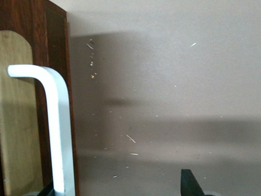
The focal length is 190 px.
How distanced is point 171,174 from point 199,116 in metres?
0.090

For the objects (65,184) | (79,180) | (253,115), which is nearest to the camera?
(65,184)

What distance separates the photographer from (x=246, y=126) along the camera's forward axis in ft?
0.716

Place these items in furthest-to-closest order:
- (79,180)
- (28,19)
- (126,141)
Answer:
(79,180) → (126,141) → (28,19)

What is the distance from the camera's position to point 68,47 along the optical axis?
272 mm

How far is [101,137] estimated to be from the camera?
27.3 centimetres

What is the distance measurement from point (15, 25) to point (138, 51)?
0.144 meters

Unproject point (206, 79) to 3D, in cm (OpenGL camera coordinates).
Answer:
(9.6, 2.3, -22.7)

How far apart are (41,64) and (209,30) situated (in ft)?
0.620

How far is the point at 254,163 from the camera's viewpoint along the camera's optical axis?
219 millimetres

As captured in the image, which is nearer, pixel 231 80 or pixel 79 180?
pixel 231 80

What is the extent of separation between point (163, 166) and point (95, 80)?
0.154 meters

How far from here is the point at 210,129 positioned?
0.756ft

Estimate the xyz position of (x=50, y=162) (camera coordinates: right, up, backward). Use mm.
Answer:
(-66, -53, -154)

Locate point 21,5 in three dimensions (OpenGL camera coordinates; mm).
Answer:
(-80, 68, -142)

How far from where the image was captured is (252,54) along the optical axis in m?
0.210

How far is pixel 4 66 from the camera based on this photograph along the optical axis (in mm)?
124

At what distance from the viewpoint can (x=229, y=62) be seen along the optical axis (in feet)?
0.715

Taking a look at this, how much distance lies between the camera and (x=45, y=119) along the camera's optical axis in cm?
15.2

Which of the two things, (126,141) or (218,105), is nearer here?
(218,105)

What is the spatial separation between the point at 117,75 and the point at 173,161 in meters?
0.142

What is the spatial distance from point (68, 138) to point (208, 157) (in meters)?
0.191

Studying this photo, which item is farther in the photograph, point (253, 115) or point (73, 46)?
point (73, 46)
